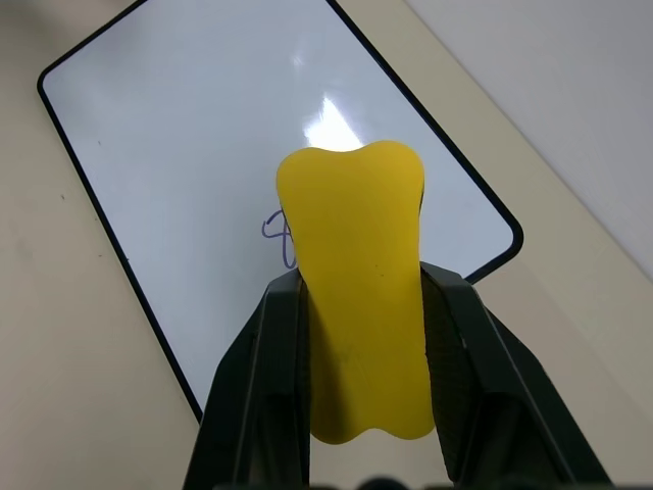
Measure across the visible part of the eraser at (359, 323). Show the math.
True size ≈ 6.2 cm
Edges: (348, 151), (367, 429)
Size in pixels = √((367 - 348)² + (429 - 151)²) = 279 px
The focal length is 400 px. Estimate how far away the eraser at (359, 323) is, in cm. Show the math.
Depth = focal length · true size / size in pixels = 400 · 6.2 / 279 = 8.9 cm
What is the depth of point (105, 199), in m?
0.262
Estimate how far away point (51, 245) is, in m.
0.262
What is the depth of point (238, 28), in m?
0.265
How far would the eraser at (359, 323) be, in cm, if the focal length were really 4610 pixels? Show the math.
Depth = focal length · true size / size in pixels = 4610 · 6.2 / 279 = 102.4 cm
